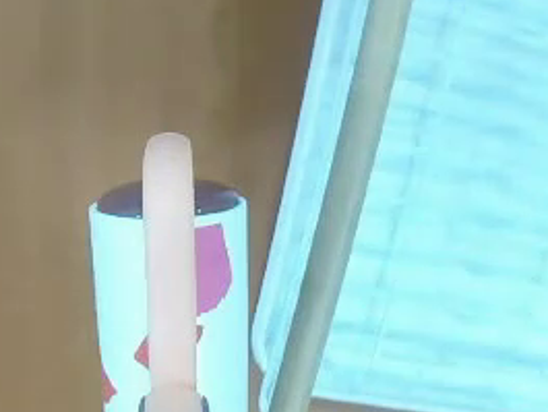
Let me know the depth of the rack @ (540, 230). Give it in mm. Roughly is fine. Reply in plain English.
The rack @ (540, 230) appears at a camera distance of 410 millimetres.
Camera distance of the lint roller @ (172, 303) in mm? Roughly is fine. Reply in plain English.
The distance between the camera and the lint roller @ (172, 303) comes out to 153 millimetres.
Along the viewing direction, how far away is point (58, 23) in mm? Roughly is fine. Reply in plain English.
As far as I can tell, point (58, 23) is 386 millimetres from the camera.
Compute the depth of point (120, 297) in camera coordinates. Give it in mm. Roughly is fine. Reply in plain English.
Point (120, 297) sits 174 millimetres from the camera.
what's the real distance point (58, 23) to point (412, 230)
Give it in mm. Roughly is fine. Reply in plain English.
Between point (58, 23) and point (412, 230), the distance is 221 millimetres.
Can you tell if point (257, 108) is more than 900 millimetres away from the camera? Yes or no?
no
